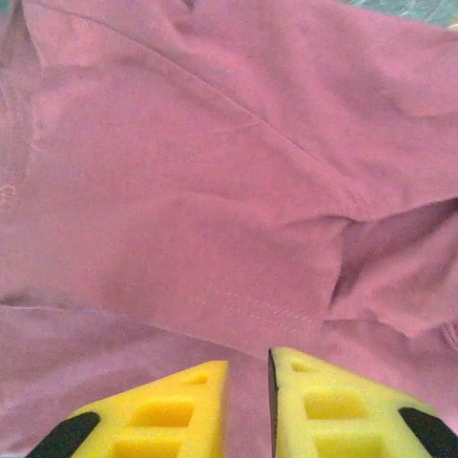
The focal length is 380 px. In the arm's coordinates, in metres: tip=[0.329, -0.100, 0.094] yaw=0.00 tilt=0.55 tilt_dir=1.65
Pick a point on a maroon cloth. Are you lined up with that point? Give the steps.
Maroon cloth: at (219, 178)
Going straight down, the gripper lands at: (258, 321)
Offset right in the picture ≈ -0.018 m
Offset up in the picture ≈ 0.068 m
Picture right, in the arm's axes = (cos(yaw), sin(yaw)) = (cos(0.00), sin(0.00)) = (1.000, 0.000)
Picture up, in the arm's axes = (-sin(yaw), cos(yaw)) = (0.000, 1.000)
Move = offset right · picture right + offset up · picture up = -0.018 · (1.000, 0.000) + 0.068 · (0.000, 1.000) = (-0.018, 0.068) m
Goal = tip + move = (0.329, -0.100) + (-0.018, 0.068) = (0.311, -0.032) m
Length of the move = √((-0.018)² + 0.068²) = 0.070 m
Lined up (within 0.02 m)? 0.070 ≥ 0.02, so no
